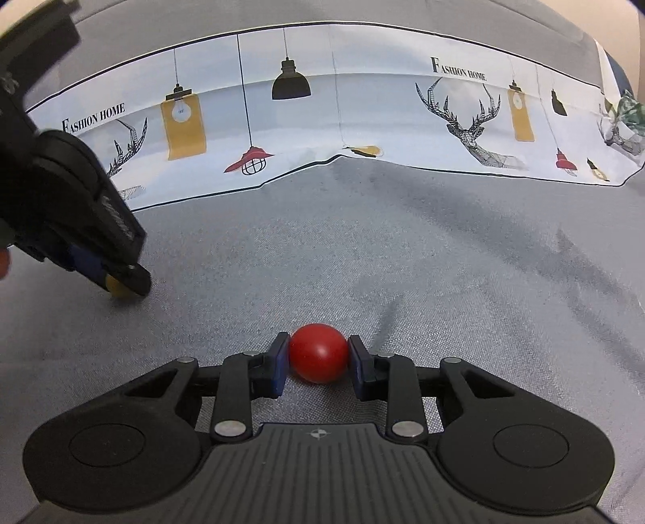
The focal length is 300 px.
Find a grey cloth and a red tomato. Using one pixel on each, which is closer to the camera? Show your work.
Grey cloth: pixel (518, 277), depth ≈ 19.5 cm
Red tomato: pixel (319, 352), depth ≈ 12.4 cm
Depths: 12.4 < 19.5
Answer: red tomato
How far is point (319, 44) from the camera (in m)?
0.352
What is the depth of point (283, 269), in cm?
21.1
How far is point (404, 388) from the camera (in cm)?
7.6
